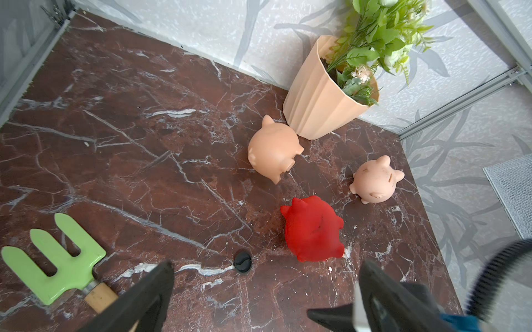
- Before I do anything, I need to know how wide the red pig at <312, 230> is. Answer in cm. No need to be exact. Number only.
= 11
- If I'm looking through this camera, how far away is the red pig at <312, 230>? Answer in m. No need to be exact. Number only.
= 0.33
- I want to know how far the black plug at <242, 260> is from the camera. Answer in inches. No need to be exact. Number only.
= 14
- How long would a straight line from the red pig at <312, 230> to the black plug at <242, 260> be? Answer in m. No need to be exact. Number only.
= 0.14
